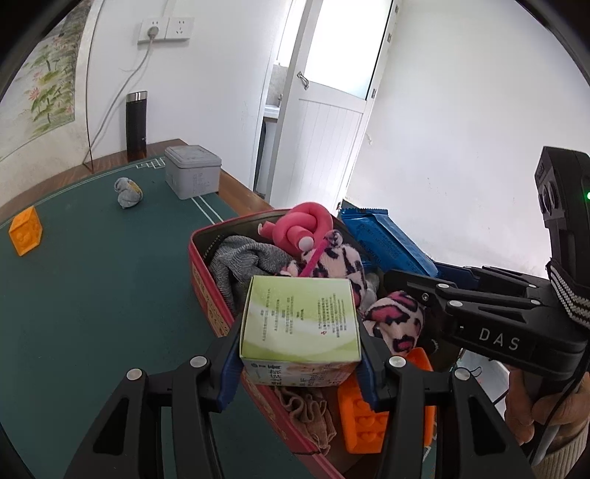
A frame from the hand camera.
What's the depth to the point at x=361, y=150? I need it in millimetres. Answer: 1387 mm.
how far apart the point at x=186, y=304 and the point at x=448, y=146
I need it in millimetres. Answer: I get 1426 mm.
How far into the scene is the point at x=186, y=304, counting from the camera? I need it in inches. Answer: That's 8.1 in.
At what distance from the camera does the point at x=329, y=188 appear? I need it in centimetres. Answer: It's about 140.3 cm away.
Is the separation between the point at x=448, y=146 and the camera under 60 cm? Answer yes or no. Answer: No.
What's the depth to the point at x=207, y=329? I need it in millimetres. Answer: 192 mm from the camera.
